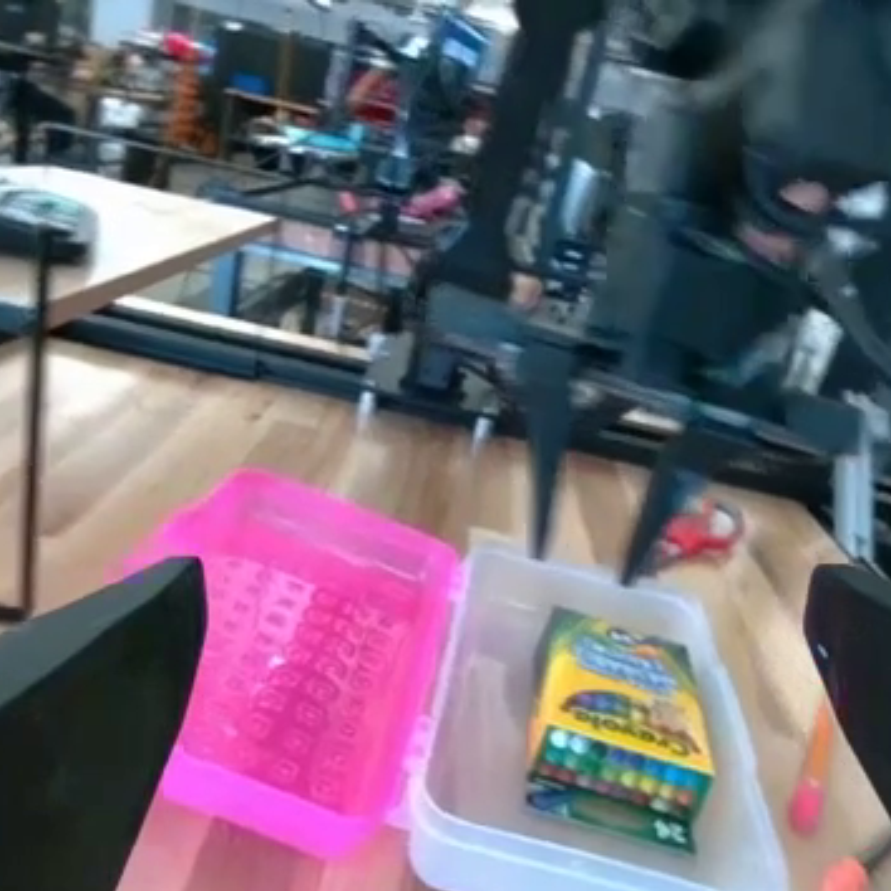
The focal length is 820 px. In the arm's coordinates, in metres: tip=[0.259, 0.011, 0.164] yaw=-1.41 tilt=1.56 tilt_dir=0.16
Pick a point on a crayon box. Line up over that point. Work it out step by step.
Crayon box: pixel (620, 731)
Where the gripper would land: below the image
Error right in the image ≈ 0.092 m
Error up in the image ≈ 0.181 m
Image right, in the arm's axes = (cos(yaw), sin(yaw)) = (cos(-1.41), sin(-1.41)) = (0.160, -0.987)
Image up, in the arm's axes = (-sin(yaw), cos(yaw)) = (0.987, 0.160)
Move = error right × image right + error up × image up = 0.092 × (0.160, -0.987) + 0.181 × (0.987, 0.160) = (0.193, -0.062) m
Target = tip + move = (0.259, 0.011) + (0.193, -0.062) = (0.452, -0.051) m
Distance to move = √(0.193² + (-0.062)²) = 0.203 m
Lined up to begin with (within 0.02 m)? 0.203 ≥ 0.02, so no
